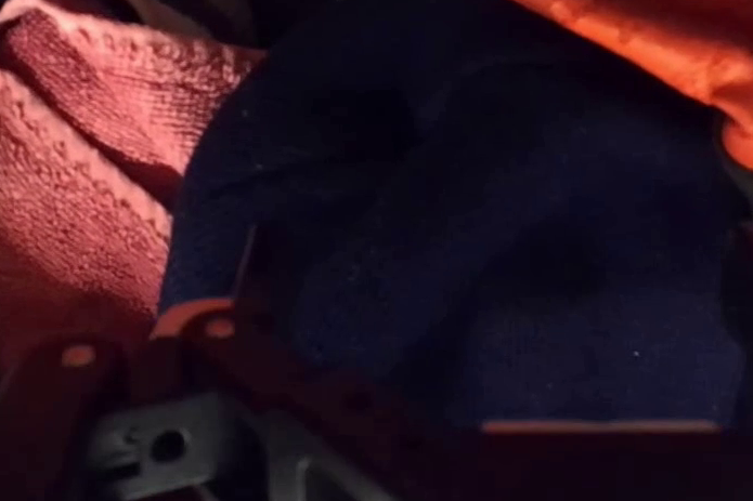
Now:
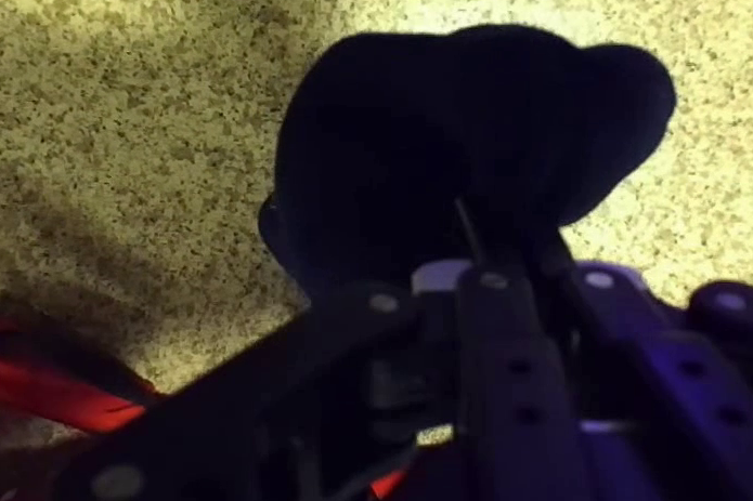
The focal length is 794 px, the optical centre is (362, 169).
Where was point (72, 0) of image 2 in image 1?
out of view
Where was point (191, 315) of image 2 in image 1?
out of view
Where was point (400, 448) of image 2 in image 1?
on the gripper
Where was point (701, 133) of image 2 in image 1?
out of view
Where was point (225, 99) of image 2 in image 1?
out of view
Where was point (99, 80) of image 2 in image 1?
out of view
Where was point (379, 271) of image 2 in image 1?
moved
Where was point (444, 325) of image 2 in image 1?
on the gripper
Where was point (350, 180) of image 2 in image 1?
moved
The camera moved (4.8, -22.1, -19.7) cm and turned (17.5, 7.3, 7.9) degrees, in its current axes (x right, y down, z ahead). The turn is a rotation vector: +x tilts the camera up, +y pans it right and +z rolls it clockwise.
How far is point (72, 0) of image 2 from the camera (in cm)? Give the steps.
Match in image 1: out of view, so can't triangulate
Depth ≈ 42.3 cm
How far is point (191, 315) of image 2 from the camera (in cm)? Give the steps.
Match in image 1: out of view, so can't triangulate
Depth ≈ 44.1 cm
